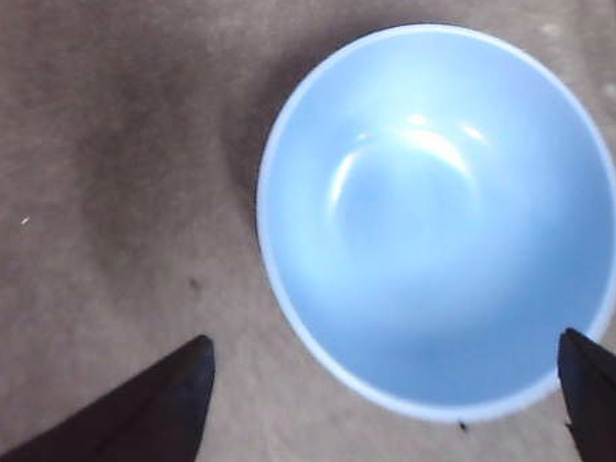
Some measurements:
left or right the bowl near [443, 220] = Right
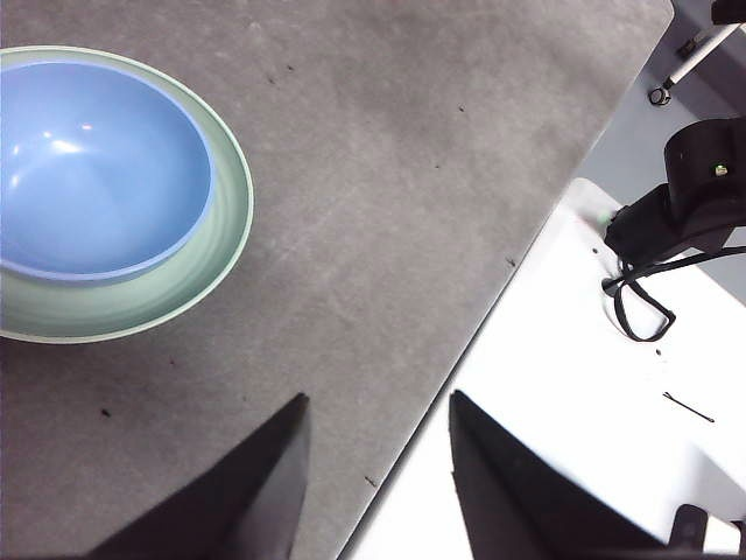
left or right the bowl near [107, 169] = Left
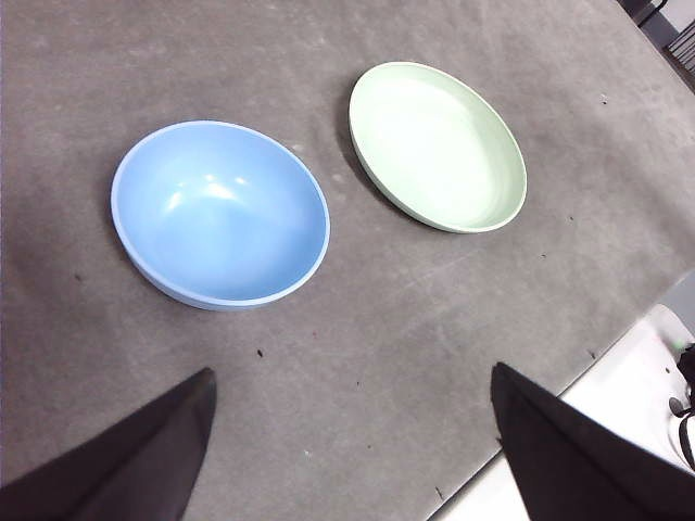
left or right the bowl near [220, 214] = Left
